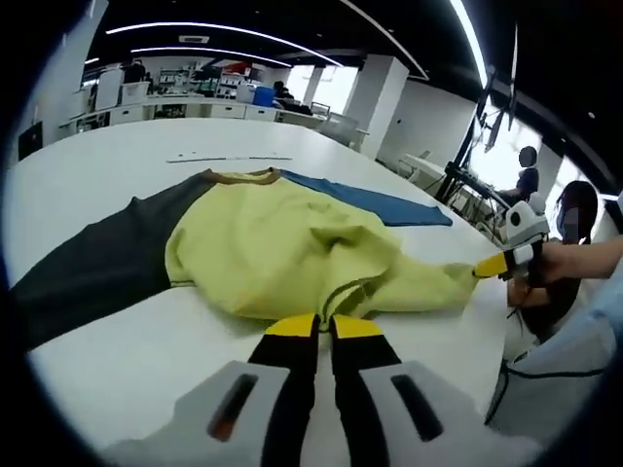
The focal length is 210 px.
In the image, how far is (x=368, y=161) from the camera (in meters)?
0.756

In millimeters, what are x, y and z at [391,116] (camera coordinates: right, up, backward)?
(1588, 2528, -3931)

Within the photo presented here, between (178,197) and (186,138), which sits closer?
(178,197)

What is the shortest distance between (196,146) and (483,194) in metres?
0.971

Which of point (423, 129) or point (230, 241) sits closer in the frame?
point (230, 241)

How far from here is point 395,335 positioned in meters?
0.158

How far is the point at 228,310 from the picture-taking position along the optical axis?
0.125 metres

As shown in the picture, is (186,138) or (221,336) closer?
(221,336)

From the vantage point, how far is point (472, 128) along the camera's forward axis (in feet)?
1.940

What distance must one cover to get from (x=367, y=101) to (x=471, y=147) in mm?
3879

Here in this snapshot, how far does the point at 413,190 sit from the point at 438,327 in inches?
20.59

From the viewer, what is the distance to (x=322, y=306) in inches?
5.72

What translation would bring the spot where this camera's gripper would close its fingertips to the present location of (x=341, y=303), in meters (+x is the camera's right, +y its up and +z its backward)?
(0.018, -0.007, -0.027)

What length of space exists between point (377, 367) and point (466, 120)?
16.710 feet

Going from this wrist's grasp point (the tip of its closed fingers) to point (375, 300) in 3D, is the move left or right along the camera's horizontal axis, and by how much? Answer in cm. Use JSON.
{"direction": "right", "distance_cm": 4.9}

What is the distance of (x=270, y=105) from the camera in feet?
6.995

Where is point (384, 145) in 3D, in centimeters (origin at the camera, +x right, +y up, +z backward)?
(160.8, 209.9, -471.1)

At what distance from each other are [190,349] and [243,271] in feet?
0.246

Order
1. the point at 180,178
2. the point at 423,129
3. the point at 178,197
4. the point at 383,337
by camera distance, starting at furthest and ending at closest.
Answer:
1. the point at 423,129
2. the point at 180,178
3. the point at 178,197
4. the point at 383,337

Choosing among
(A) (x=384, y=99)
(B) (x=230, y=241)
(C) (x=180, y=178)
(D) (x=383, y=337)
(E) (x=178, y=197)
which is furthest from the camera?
(A) (x=384, y=99)

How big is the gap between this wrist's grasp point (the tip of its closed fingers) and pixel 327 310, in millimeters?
24

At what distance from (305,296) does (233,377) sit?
0.322ft

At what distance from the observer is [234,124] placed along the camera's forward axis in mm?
714

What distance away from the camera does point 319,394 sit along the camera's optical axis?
0.102m

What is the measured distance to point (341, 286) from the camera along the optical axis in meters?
0.152

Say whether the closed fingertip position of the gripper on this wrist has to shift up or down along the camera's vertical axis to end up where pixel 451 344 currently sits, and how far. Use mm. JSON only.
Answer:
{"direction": "down", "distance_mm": 71}

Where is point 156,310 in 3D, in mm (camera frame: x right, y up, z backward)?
(-123, -61, -107)
